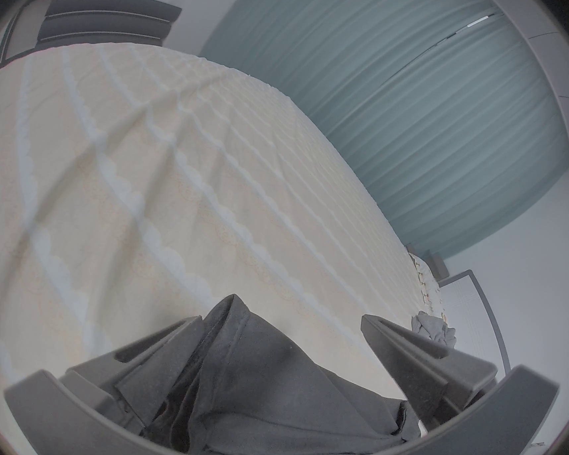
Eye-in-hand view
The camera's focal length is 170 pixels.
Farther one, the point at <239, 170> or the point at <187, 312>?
the point at <239, 170>
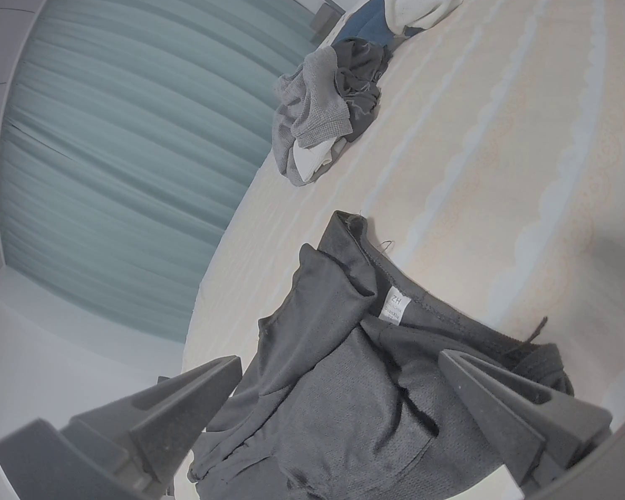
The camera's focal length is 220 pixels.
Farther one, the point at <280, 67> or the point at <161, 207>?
the point at <161, 207>
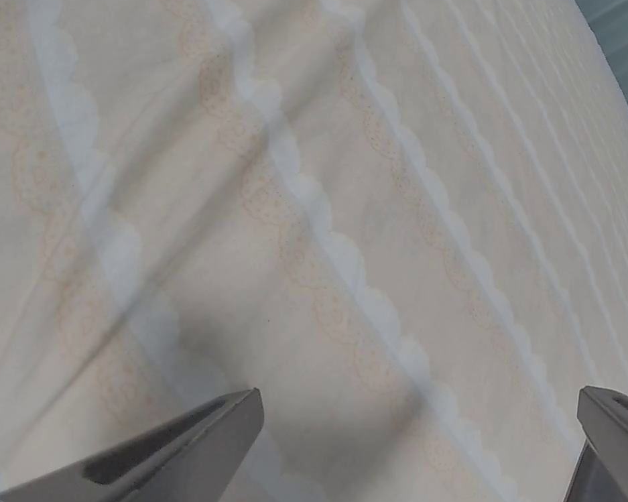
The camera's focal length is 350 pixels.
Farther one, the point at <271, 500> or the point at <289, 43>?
the point at <289, 43>
